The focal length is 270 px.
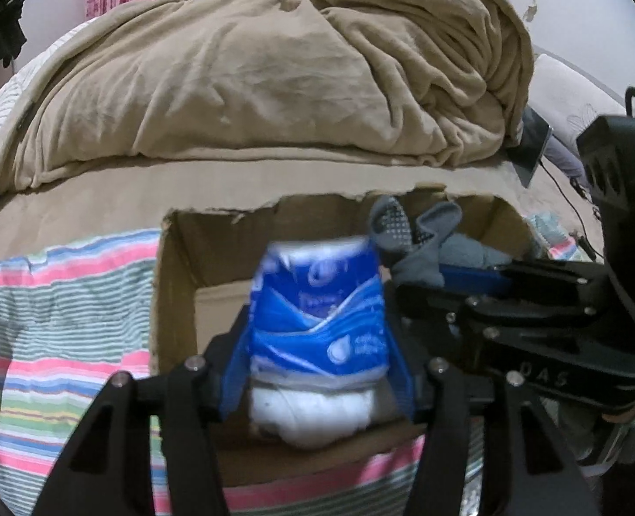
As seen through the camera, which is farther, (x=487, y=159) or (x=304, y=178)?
(x=487, y=159)

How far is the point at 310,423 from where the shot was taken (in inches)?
3.31

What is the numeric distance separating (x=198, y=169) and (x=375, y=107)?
234 millimetres

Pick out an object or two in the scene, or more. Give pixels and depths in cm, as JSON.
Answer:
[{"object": "open box", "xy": [177, 279], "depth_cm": 12.0}, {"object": "blue tissue pack", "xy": [319, 314], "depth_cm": 10.7}]

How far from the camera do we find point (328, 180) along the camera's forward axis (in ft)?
1.018

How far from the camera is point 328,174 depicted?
0.318m

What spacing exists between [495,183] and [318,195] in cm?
46.4

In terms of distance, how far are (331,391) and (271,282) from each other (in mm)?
51

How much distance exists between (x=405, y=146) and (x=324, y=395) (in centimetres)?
35.7

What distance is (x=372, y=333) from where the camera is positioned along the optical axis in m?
0.098

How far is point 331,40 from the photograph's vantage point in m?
0.258

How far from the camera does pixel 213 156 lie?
0.293 meters

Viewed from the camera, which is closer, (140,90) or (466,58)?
(140,90)

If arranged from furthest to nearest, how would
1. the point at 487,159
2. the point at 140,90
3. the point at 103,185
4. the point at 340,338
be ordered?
the point at 487,159, the point at 103,185, the point at 140,90, the point at 340,338

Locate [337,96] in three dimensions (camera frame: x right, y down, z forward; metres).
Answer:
(0.024, -0.194, 0.281)

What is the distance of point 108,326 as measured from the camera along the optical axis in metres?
0.144

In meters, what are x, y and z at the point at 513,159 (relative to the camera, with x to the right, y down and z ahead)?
(0.537, -0.261, 0.551)

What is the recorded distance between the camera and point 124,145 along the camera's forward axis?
248 millimetres
